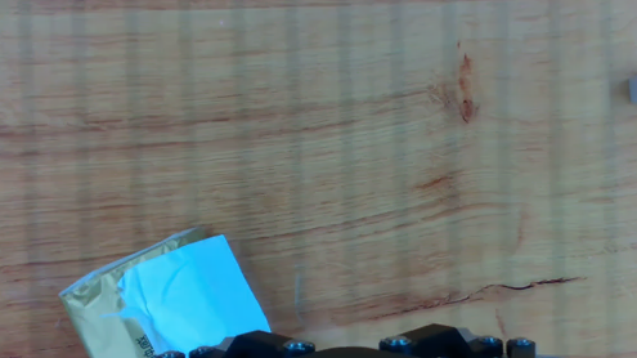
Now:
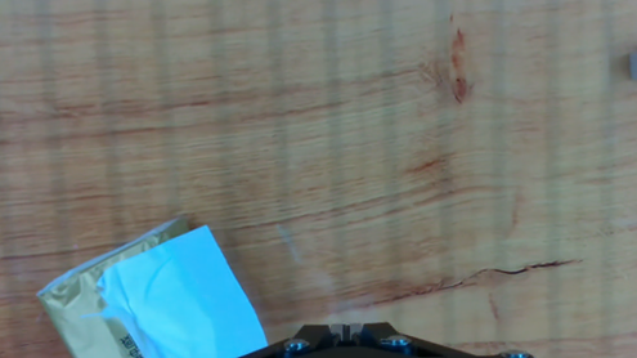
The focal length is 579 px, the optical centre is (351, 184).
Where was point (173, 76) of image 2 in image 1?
[196, 94]
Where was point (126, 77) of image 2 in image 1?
[153, 94]
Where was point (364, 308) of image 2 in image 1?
[373, 320]
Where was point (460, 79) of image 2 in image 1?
[466, 100]
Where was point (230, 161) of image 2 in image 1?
[248, 175]
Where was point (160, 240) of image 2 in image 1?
[179, 244]
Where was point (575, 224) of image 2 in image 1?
[580, 242]
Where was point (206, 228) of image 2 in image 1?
[222, 237]
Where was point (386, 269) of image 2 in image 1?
[395, 282]
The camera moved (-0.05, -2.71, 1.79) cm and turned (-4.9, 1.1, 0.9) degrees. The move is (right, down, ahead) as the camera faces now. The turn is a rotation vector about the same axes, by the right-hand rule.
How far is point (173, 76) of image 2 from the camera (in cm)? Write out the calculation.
In image 1: (196, 94)
Lens distortion: small
Without the rotation = (196, 94) rotated by (4.9, -1.1, -0.9) degrees = (179, 44)
Parallax in y = 44 - 76 = -32 px
Pixels from centre = 44 - 184 = -140 px
Depth = (focal length · move down - pixels from centre · move ahead) / parallax = (579 · (-2.71) - (-140) · 1.79) / (-32) = (-1569.09 - (-250.6)) / (-32) = -1318.49 / (-32) = 41.2 cm
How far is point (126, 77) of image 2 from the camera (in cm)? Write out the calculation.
In image 1: (153, 94)
Lens distortion: small
Without the rotation = (153, 94) rotated by (4.9, -1.1, -0.9) degrees = (135, 45)
Parallax in y = 45 - 77 = -32 px
Pixels from centre = 45 - 184 = -139 px
Depth = (focal length · move down - pixels from centre · move ahead) / parallax = (579 · (-2.71) - (-139) · 1.79) / (-32) = (-1569.09 - (-248.81)) / (-32) = -1320.28 / (-32) = 41.3 cm
